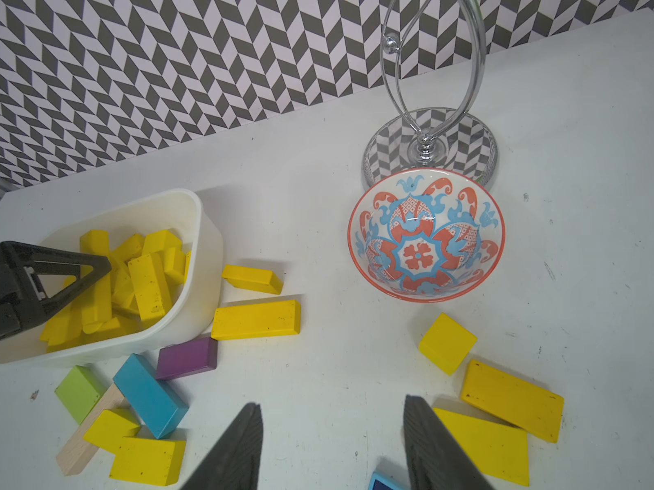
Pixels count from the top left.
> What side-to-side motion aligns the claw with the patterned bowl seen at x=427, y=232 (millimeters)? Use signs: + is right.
107
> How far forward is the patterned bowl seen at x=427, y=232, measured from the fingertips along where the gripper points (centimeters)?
19.2
